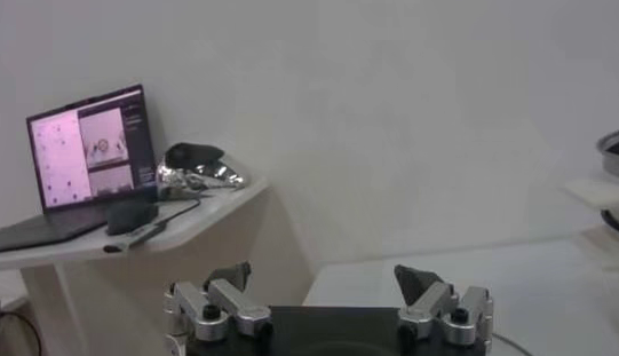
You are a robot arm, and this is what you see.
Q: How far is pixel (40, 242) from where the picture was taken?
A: 62.8 cm
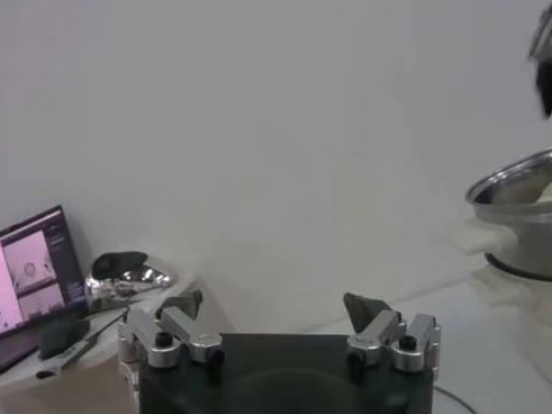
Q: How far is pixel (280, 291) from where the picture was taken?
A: 79.2 cm
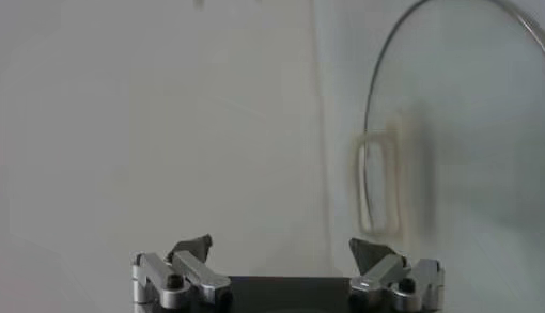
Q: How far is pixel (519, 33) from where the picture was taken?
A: 19.5 cm
